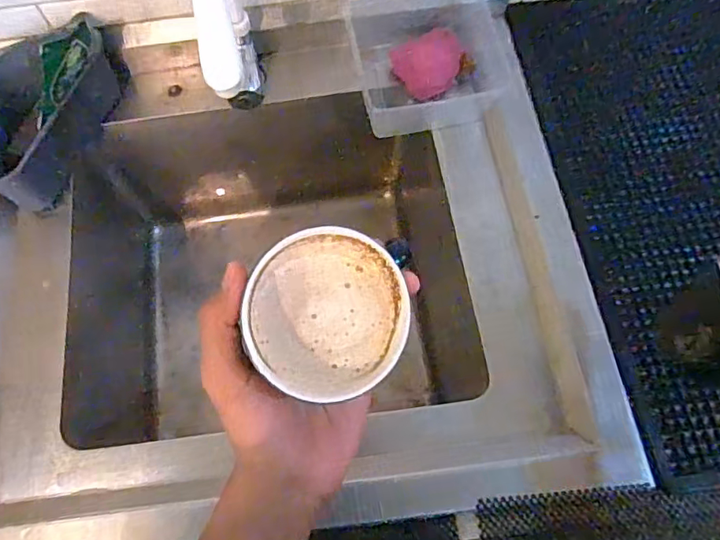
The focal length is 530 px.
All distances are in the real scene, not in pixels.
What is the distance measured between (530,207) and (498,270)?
0.080 metres

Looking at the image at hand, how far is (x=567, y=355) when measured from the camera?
58.0 centimetres

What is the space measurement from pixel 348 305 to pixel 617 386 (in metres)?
0.397

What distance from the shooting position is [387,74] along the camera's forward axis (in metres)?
0.691

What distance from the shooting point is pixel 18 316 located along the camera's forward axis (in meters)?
0.573

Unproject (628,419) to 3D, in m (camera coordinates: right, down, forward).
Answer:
(0.261, 0.146, 0.556)

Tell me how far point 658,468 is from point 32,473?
60.7 centimetres

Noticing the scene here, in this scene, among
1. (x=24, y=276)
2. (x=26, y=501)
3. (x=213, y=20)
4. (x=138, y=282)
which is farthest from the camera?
(x=138, y=282)

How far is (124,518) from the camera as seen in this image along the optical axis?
50.7cm

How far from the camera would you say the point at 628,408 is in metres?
0.559

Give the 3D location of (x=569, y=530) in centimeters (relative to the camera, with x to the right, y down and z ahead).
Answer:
(18.5, 23.2, 50.1)

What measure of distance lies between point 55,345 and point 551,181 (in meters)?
0.594

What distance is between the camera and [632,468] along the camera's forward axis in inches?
21.21

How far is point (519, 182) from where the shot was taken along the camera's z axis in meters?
0.632

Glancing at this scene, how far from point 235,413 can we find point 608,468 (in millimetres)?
424

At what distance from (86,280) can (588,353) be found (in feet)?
1.878

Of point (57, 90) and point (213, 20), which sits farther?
point (57, 90)

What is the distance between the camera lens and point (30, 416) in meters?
0.536

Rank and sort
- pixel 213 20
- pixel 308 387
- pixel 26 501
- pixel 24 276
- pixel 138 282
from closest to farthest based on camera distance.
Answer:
pixel 308 387, pixel 213 20, pixel 26 501, pixel 24 276, pixel 138 282

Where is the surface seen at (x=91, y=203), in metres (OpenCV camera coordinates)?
(-0.339, -0.084, 0.639)

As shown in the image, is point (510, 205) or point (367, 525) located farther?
point (510, 205)

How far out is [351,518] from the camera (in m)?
0.509

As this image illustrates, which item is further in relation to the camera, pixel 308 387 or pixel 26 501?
pixel 26 501
